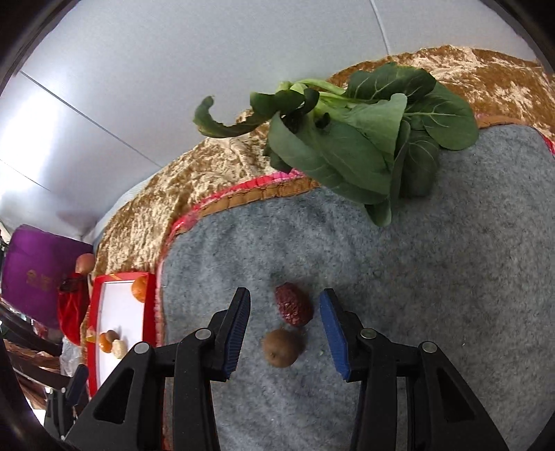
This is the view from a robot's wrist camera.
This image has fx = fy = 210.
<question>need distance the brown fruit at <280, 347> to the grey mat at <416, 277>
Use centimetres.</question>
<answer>About 9.1 cm, straight-line.</answer>
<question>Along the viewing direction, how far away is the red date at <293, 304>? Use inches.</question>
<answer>5.0 in or so.</answer>
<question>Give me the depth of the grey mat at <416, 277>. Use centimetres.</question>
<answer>Its depth is about 10.1 cm.</answer>
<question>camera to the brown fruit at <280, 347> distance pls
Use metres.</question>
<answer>Roughly 0.120 m from the viewpoint.</answer>
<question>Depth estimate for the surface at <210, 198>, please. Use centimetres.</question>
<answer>The depth is 19.2 cm.</answer>
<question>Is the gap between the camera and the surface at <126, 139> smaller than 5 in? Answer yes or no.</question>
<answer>No.</answer>
